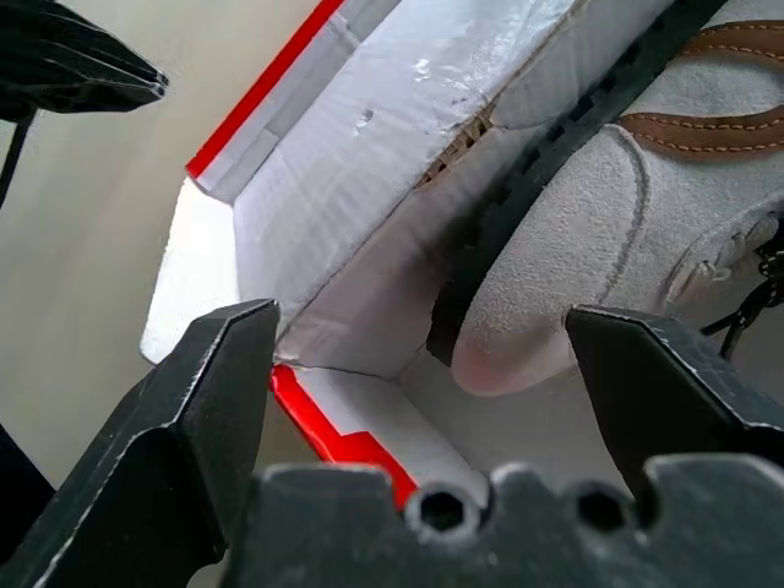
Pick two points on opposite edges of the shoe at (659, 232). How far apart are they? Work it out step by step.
True size ≈ 4.3 cm
Endpoints: (578, 150), (711, 285)
Apparent size = √((711 - 578)² + (285 - 150)²) = 190 px
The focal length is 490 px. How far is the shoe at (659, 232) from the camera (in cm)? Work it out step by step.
Depth = focal length × true size / apparent size = 490 × 4.3 / 190 = 11.1 cm
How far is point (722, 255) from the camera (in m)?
0.106
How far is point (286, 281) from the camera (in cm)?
12.8
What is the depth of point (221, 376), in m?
0.067
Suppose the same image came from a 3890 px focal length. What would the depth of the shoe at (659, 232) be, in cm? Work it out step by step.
Depth = focal length × true size / apparent size = 3890 × 4.3 / 190 = 88.0 cm
